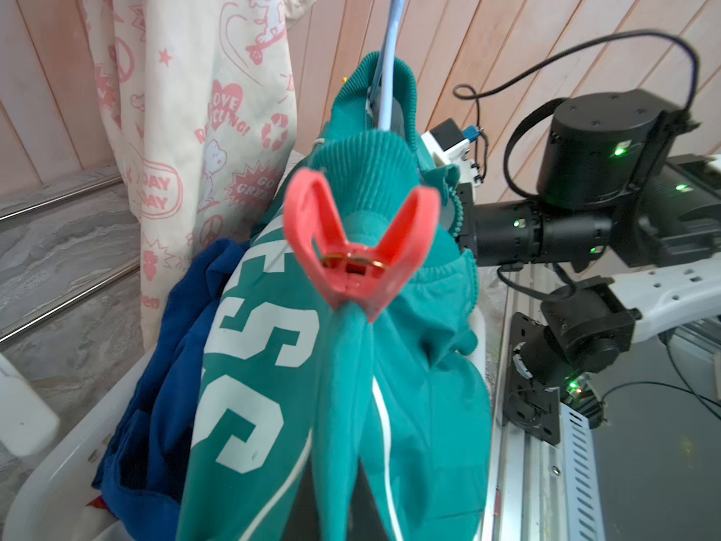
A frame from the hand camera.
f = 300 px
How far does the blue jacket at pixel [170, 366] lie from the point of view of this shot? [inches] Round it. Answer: Around 8 in.
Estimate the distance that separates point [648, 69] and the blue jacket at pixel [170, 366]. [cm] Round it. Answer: They're about 73 cm apart.
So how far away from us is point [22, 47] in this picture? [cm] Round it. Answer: Somewhere near 36 cm.
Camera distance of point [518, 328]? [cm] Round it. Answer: It's 51 cm away.
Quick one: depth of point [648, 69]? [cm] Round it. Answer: Maybe 51 cm.
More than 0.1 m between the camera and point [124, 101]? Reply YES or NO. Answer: YES
